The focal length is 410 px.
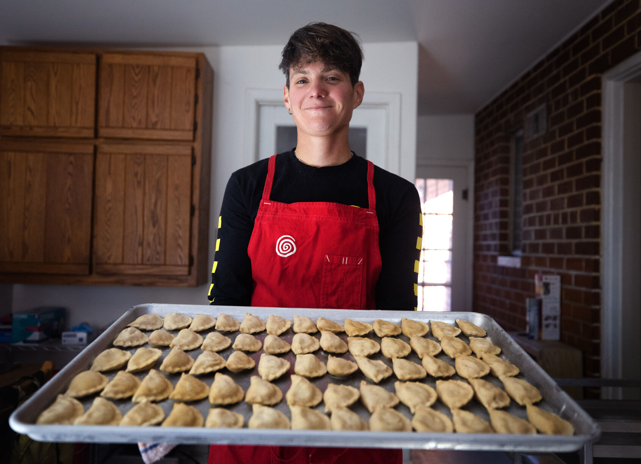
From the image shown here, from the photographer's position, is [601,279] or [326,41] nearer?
[326,41]

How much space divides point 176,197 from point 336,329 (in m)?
1.92

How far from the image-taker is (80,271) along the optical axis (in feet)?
8.48

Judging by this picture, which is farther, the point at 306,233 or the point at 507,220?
the point at 507,220

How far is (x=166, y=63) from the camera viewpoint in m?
2.59

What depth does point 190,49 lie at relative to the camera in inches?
115

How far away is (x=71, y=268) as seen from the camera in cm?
259

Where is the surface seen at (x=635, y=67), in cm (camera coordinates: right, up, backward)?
(161, 84, -210)

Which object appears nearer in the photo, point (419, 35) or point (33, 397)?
point (33, 397)

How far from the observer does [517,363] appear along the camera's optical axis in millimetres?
867

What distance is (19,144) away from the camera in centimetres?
260

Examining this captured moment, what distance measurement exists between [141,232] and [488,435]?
2449mm

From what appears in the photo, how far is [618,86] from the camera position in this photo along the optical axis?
7.50 feet

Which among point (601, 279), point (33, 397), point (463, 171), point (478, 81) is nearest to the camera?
point (33, 397)

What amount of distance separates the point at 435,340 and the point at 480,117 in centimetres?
392

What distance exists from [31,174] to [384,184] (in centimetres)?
244

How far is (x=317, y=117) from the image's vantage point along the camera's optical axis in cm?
115

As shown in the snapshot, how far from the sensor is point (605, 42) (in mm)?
2305

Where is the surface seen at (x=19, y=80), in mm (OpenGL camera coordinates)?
(-1897, 958, -2596)

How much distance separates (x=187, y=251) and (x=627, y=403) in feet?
7.83

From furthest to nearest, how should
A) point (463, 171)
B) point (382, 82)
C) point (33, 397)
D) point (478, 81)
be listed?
1. point (463, 171)
2. point (478, 81)
3. point (382, 82)
4. point (33, 397)

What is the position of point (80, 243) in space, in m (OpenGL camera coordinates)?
(-1.50, -0.07, -2.59)

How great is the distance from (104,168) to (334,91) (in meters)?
2.03
